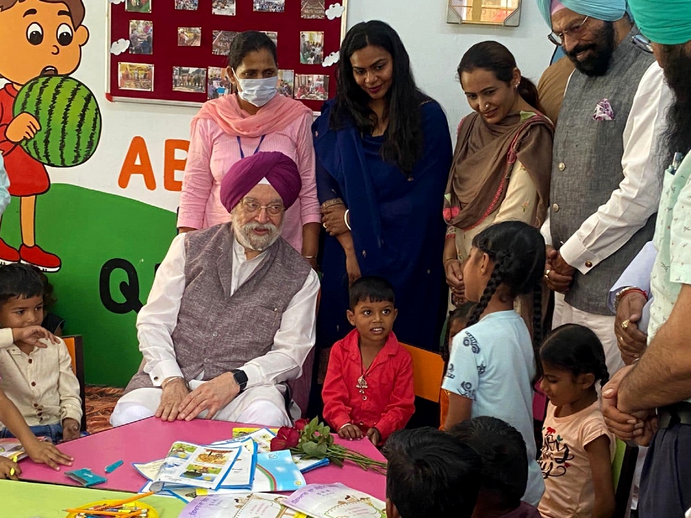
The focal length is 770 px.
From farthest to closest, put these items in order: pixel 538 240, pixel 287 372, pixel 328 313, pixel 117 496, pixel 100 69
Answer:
pixel 100 69
pixel 328 313
pixel 287 372
pixel 538 240
pixel 117 496

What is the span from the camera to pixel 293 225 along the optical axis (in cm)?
365

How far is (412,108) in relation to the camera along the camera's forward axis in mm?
3323

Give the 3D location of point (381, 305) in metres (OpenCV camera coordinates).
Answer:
(0.14, 0.18, 3.08)

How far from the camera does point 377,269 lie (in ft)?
11.2

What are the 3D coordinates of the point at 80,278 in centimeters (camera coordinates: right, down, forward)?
(-153, 11, 447)

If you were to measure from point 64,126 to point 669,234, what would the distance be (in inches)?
147

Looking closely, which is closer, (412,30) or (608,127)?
(608,127)

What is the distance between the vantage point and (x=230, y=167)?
3.34 meters

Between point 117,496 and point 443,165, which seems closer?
point 117,496

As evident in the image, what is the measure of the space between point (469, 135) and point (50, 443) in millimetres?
2027

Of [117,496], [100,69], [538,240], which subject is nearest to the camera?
[117,496]

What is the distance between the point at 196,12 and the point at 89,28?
646 millimetres

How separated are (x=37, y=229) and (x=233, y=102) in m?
1.62

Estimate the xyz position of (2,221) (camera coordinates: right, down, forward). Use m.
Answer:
(-1.97, -0.22, 4.47)

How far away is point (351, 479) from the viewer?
1959 millimetres

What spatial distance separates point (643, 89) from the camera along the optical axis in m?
2.38

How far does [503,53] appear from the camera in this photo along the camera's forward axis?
2.96 m

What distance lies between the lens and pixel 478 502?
1.71m

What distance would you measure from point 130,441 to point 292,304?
1.03m

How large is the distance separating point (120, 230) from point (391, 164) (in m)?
1.82

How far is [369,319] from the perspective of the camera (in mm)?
3075

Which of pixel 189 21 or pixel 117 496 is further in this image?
pixel 189 21
